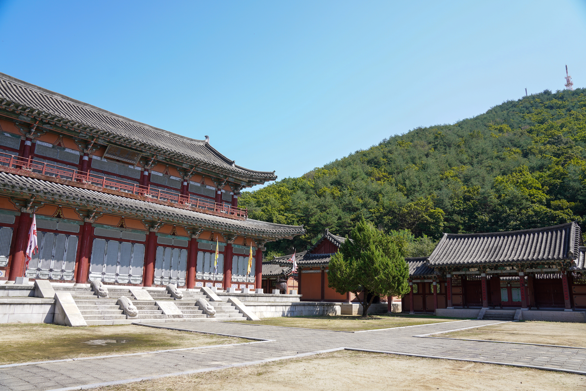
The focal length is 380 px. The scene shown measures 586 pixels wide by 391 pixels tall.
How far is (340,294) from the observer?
31234 millimetres

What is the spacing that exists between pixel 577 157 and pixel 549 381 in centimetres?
7052

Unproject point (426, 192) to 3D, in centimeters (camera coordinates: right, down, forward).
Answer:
(2454, -63, 6994)

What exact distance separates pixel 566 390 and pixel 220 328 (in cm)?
1026

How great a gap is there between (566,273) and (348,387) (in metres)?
23.7

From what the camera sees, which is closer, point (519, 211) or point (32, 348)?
point (32, 348)

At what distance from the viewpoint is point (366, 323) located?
1780cm

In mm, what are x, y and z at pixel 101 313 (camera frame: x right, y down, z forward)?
(-7204, 4454, 14305)

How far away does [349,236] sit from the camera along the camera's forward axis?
195 ft

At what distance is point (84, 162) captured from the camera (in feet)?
67.2

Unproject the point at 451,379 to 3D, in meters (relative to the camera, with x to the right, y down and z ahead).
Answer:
(2.44, 2.83, 5.86)

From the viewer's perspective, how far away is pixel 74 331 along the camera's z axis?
446 inches

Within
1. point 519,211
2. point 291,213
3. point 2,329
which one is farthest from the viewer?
point 291,213

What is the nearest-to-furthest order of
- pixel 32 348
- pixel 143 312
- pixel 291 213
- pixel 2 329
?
1. pixel 32 348
2. pixel 2 329
3. pixel 143 312
4. pixel 291 213

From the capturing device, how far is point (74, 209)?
61.8 feet

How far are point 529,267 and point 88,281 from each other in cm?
2575

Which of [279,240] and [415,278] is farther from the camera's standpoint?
[279,240]

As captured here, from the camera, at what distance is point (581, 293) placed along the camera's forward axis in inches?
894

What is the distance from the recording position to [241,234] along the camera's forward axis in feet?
79.8

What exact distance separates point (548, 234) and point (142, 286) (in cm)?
2580

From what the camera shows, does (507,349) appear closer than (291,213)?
Yes

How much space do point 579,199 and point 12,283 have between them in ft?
201

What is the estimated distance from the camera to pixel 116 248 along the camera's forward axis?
65.8 ft
